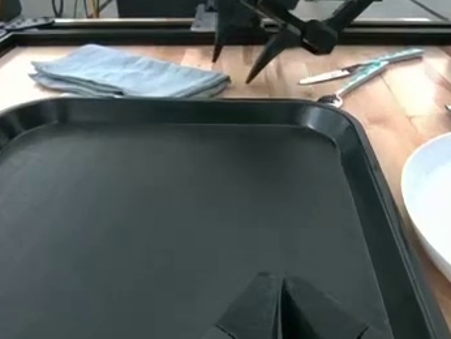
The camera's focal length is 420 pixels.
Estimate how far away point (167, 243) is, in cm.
26.9
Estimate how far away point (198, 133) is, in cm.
40.4
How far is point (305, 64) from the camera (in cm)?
57.1
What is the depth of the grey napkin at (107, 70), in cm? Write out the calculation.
True span ≈ 22.9 cm
Opposite edges: (35, 69), (217, 72)
Span in the image = √((217 - 35)² + (72 - 69)²) = 182 px
Distance = focal length × true span / span in the image = 420 × 22.9 / 182 = 52.8 cm
